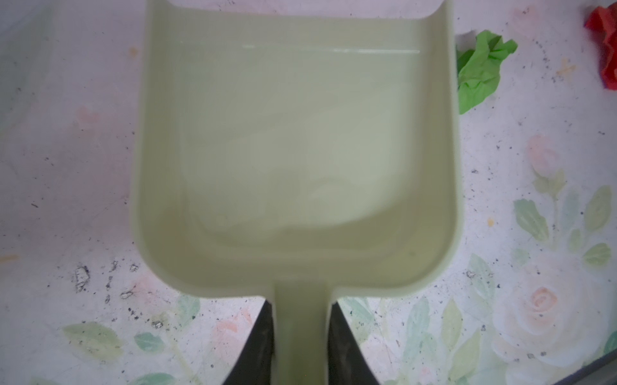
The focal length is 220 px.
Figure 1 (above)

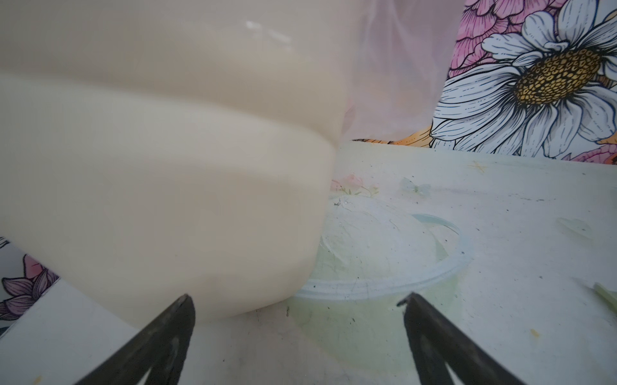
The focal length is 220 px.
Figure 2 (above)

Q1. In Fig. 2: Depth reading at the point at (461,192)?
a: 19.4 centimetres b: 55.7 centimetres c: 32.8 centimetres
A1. c: 32.8 centimetres

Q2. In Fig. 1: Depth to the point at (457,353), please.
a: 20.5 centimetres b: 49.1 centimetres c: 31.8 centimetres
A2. a: 20.5 centimetres

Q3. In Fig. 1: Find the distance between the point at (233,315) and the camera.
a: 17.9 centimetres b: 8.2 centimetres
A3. a: 17.9 centimetres

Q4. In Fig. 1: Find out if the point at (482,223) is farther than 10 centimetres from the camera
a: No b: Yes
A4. b: Yes

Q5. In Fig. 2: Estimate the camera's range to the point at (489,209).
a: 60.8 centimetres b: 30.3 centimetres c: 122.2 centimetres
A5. b: 30.3 centimetres

